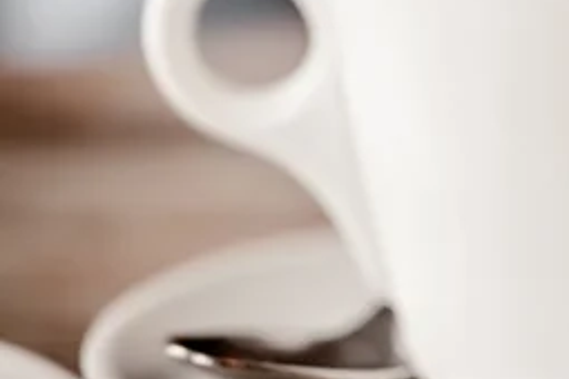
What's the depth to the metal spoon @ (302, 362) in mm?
438
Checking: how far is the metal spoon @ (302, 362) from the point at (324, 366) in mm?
3
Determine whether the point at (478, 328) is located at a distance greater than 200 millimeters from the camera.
yes
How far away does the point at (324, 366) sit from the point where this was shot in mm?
439
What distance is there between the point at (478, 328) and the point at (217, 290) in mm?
67
